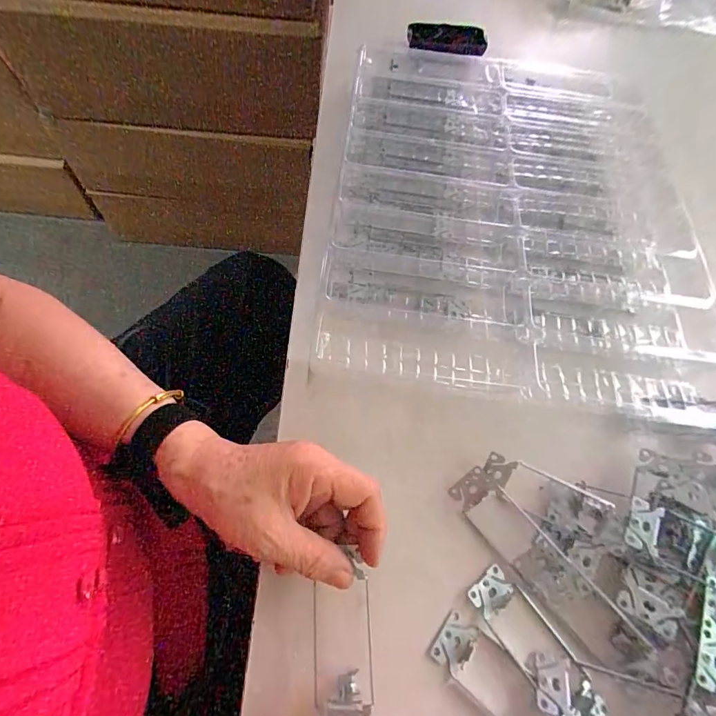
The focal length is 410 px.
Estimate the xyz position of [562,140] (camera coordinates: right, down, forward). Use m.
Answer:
(0.228, -0.245, 0.455)

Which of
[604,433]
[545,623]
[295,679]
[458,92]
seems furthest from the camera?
[458,92]

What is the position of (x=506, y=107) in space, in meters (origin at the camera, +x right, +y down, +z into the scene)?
(0.164, -0.281, 0.448)

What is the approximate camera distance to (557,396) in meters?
0.358

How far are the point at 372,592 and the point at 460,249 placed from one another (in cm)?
30.1

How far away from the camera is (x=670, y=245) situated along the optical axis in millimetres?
396

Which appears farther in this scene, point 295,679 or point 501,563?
point 501,563

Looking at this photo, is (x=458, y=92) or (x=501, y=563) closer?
(x=501, y=563)

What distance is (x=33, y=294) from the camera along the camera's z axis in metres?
0.306

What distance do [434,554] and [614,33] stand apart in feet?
2.778

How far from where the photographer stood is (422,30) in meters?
0.563

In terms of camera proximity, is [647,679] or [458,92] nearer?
[647,679]

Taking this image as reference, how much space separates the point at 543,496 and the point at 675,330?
0.638 feet

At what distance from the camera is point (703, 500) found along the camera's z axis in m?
0.310

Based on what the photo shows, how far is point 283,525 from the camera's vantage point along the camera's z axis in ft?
0.828

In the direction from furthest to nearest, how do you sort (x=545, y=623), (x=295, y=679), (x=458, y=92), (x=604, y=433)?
(x=458, y=92) → (x=604, y=433) → (x=545, y=623) → (x=295, y=679)

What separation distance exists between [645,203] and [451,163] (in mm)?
195

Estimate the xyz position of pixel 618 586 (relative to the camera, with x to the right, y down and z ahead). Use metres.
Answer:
(0.181, 0.159, 0.304)

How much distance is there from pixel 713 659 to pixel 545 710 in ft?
0.352

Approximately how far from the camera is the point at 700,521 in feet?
0.990

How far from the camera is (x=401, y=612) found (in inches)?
11.68

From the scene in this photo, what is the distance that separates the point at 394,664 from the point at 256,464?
0.539 ft

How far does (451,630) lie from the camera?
11.63 inches
